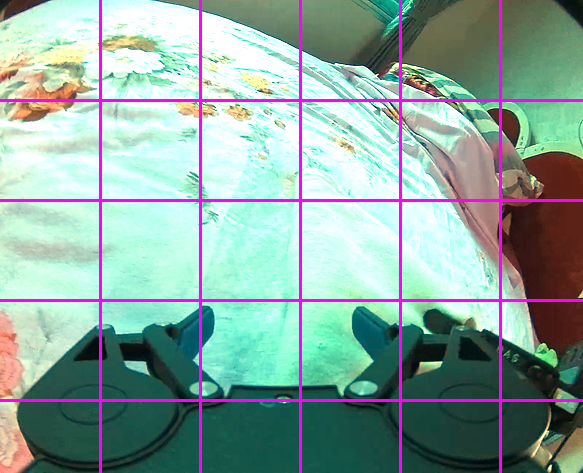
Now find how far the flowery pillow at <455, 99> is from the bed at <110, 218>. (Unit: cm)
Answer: Approx. 107.6 centimeters
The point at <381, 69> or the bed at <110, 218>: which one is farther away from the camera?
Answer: The point at <381, 69>
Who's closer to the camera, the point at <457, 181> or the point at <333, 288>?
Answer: The point at <333, 288>
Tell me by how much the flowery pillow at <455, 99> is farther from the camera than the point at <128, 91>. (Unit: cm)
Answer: Approx. 48.0 centimeters
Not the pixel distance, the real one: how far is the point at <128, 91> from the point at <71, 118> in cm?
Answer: Approx. 8.8 centimeters
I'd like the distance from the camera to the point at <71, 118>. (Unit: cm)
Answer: Approx. 19.6 centimeters
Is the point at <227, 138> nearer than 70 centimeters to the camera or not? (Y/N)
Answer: Y
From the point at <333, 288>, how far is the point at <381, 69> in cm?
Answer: Approx. 178.6 centimeters
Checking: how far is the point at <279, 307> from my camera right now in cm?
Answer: Approx. 20.8 centimeters
